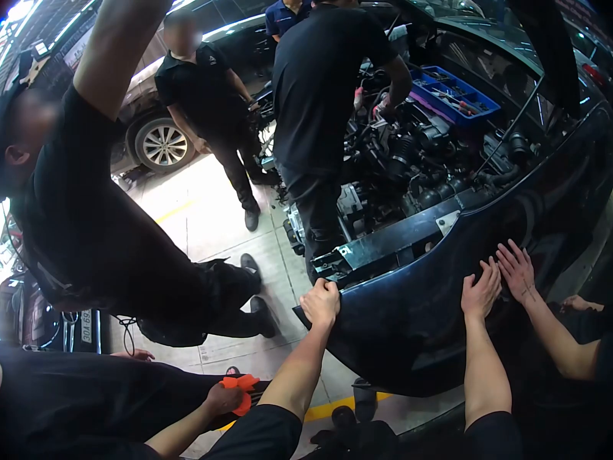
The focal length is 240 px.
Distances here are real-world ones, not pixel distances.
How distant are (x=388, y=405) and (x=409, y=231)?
41.75 inches

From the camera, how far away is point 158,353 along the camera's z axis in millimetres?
1478

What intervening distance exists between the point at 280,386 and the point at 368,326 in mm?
317

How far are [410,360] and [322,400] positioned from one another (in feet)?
2.417

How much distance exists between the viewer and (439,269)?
0.556 m

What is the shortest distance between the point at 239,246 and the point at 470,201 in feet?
5.103

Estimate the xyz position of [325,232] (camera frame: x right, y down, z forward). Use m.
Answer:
(0.071, 0.011, 0.901)

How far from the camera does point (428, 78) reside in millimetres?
913

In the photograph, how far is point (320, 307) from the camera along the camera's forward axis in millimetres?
538

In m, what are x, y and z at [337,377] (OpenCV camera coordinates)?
(0.199, 0.941, 1.275)

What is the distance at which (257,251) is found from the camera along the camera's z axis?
1723mm

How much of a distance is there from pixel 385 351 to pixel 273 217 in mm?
1363

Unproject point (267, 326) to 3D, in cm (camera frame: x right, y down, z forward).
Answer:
(-23.1, 58.3, 132.0)

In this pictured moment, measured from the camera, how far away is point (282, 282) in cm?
151.9

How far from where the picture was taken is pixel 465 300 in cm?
44.8

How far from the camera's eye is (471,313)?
0.416m

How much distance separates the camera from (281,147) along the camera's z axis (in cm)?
74.6

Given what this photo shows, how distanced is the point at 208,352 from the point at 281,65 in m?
1.708
